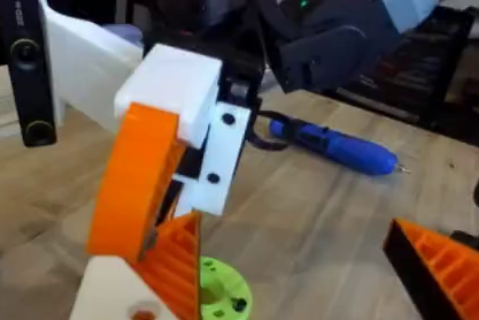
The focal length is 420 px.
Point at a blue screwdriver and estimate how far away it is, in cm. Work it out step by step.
Position in the image: (361, 154)
Endpoints: (270, 125), (409, 171)
Span in the image = sqrt((409 - 270)^2 + (171 - 125)^2) = 146 px
Real span ≈ 24.0 cm
Depth = focal length * real span / span in the image = 420 * 24.0 / 146 = 69.0 cm
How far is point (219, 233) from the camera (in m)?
0.478
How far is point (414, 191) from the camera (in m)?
0.634
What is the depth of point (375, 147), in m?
0.645
